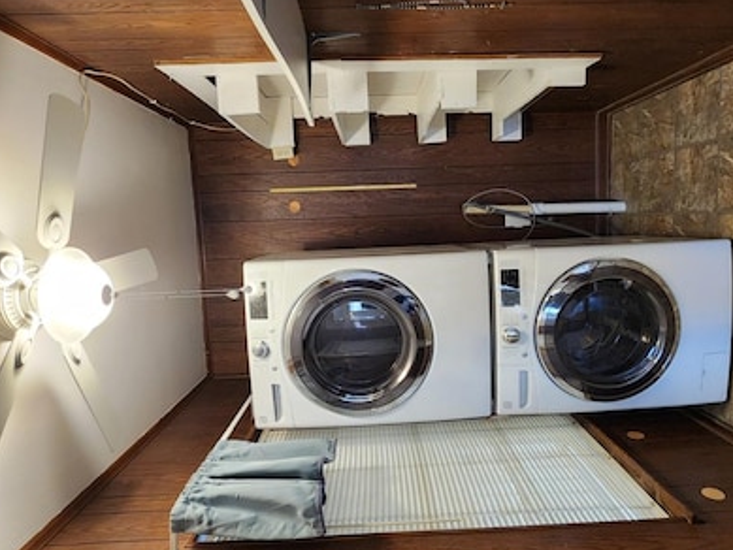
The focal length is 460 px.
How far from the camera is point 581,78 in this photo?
1.72 m

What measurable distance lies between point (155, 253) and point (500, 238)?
68.0 inches

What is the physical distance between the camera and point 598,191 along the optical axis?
2476 millimetres

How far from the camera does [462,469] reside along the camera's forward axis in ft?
5.13

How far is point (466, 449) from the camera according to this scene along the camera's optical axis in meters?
1.70

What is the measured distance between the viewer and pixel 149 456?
1795 millimetres

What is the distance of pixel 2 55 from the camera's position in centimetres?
133

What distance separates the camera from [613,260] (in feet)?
5.34

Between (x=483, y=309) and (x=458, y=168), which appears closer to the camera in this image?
(x=483, y=309)

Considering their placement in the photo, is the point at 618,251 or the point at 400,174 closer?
the point at 618,251

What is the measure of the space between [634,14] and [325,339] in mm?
1431

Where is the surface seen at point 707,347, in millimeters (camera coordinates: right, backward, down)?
(1261, -1648, 269)

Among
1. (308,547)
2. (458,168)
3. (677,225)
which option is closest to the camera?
(308,547)

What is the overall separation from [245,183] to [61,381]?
1351 millimetres

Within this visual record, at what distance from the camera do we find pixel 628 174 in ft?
7.44

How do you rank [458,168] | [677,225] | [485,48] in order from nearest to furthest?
[485,48] → [677,225] → [458,168]

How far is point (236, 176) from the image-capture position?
2512mm

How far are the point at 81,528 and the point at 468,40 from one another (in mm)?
1920

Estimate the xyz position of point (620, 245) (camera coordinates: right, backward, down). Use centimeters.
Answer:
(93, -165, -11)

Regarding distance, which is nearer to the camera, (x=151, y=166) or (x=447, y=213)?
(x=151, y=166)

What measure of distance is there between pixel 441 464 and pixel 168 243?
157cm

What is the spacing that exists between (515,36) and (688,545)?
61.1 inches

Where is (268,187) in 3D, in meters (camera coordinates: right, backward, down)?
(-0.51, -2.51, -0.46)
